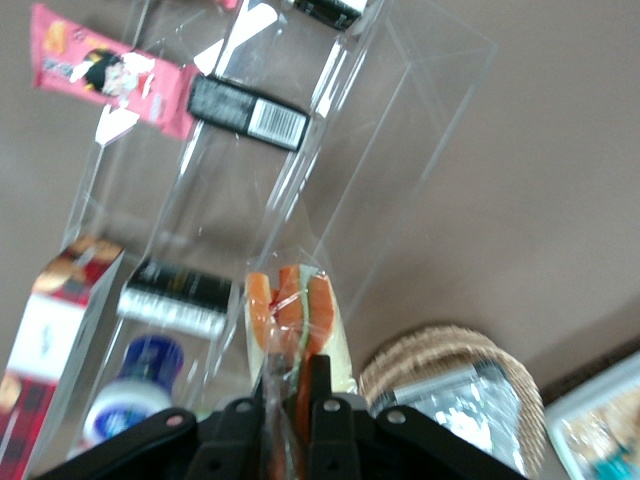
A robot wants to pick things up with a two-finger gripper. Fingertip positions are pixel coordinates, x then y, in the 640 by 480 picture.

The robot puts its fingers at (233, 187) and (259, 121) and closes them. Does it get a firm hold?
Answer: No

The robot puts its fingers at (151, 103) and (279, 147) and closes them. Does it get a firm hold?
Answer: No

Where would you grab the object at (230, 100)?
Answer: [[241, 149], [263, 73]]

